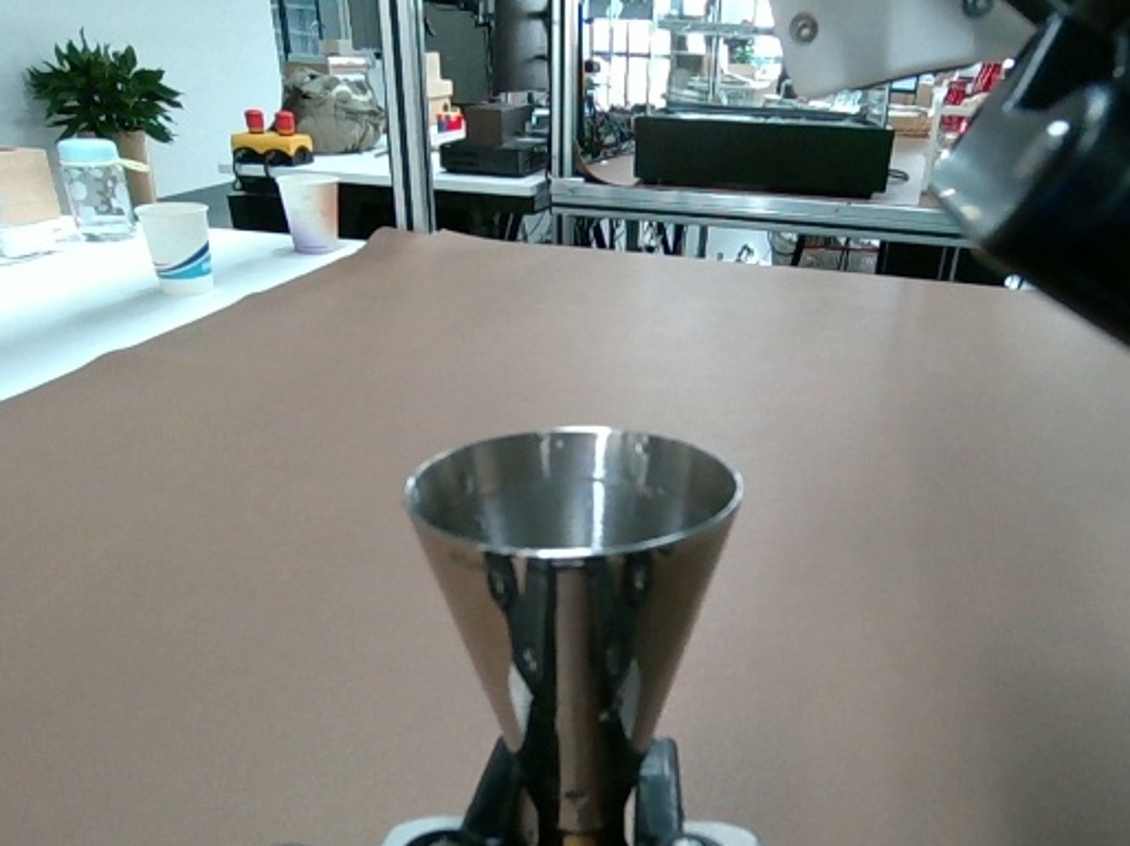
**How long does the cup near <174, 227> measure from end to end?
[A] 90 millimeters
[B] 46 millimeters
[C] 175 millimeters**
[A] 90 millimeters

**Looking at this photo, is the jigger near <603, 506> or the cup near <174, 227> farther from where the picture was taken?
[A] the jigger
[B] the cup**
[B] the cup

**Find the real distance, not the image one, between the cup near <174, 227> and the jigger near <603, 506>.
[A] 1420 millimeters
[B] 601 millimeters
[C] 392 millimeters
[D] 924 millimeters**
[D] 924 millimeters

